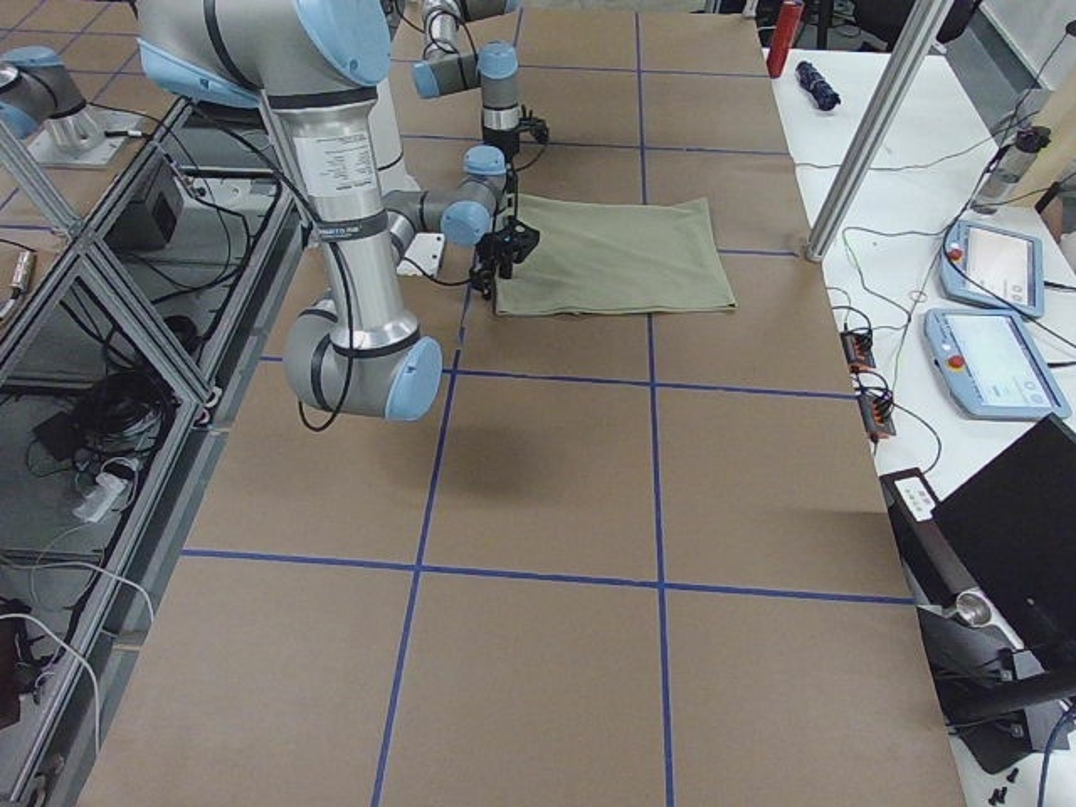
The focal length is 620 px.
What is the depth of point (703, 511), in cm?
108.0
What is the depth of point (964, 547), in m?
0.971
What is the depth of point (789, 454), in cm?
114.2
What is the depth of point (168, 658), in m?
0.938
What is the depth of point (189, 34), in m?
0.624
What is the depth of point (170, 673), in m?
0.927
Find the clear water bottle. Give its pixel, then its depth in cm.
(1014, 160), 161.6 cm
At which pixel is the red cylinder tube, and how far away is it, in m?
(785, 31), 1.989 m
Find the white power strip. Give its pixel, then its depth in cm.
(106, 488), 184.8 cm
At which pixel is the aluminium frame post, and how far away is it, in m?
(922, 26), 1.016 m
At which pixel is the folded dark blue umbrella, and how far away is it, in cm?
(809, 78), 202.9 cm
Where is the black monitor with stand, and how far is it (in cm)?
(989, 565), 93.2 cm
